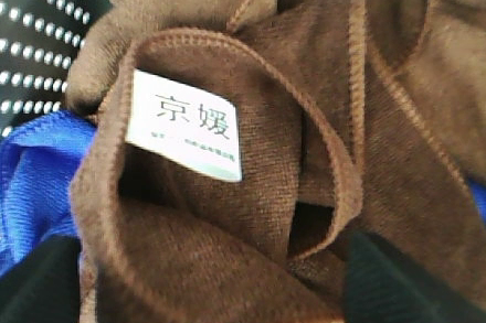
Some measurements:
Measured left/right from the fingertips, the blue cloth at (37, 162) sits 6.1 centimeters to the left.
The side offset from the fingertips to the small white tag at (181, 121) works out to 0.7 centimeters to the left.
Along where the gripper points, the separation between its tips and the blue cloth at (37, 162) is 7.9 centimeters.
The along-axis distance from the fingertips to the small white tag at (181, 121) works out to 3.1 centimeters.
